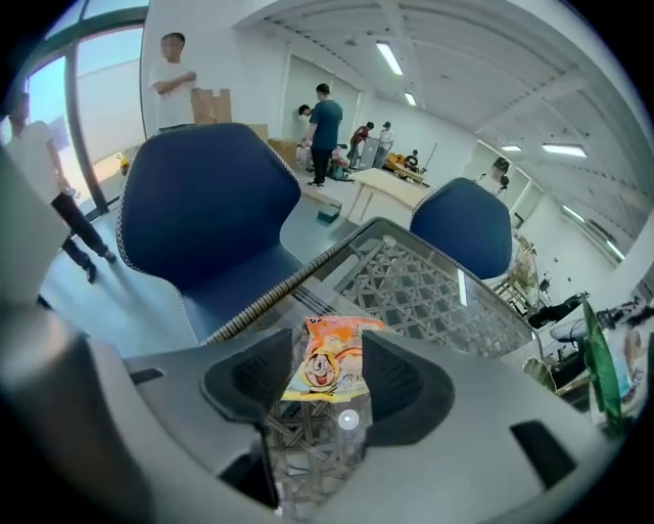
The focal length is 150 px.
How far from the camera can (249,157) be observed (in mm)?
325

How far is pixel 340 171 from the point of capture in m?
3.22

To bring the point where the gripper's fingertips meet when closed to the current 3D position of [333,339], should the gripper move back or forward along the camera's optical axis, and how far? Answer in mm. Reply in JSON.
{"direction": "forward", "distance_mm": 21}

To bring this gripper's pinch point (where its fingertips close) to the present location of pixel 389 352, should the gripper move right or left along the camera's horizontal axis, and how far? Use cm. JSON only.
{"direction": "right", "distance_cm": 3.9}

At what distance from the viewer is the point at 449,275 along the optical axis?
0.958 feet

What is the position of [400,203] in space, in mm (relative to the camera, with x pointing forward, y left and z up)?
(1221, -638, 466)

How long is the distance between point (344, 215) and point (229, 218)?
1.43 metres

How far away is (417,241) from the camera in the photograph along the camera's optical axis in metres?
0.35

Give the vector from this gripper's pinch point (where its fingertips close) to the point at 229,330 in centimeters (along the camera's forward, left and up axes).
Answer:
(3.2, 9.6, -2.5)

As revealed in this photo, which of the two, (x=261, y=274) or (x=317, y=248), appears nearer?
(x=261, y=274)

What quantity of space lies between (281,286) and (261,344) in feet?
0.41

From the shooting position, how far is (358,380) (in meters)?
0.11

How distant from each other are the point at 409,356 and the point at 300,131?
14.347ft

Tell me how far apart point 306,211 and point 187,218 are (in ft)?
4.83

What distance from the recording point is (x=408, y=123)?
375.6 centimetres

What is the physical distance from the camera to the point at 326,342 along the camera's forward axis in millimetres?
126

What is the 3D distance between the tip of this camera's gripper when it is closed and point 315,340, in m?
0.04

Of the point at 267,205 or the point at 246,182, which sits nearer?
the point at 246,182

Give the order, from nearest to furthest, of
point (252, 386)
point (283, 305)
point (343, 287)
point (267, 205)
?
point (252, 386), point (283, 305), point (343, 287), point (267, 205)

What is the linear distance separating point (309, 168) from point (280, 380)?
4.07 metres

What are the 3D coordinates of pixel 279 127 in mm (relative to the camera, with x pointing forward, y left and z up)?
(2572, 979, 2696)

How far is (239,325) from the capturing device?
0.481ft

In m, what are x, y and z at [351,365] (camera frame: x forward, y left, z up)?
(0.114, -0.021, -0.093)

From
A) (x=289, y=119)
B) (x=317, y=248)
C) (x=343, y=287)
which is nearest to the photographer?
(x=343, y=287)

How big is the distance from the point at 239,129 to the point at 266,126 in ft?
10.01

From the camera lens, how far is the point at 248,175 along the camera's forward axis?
33.9cm

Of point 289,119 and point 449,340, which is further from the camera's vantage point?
point 289,119
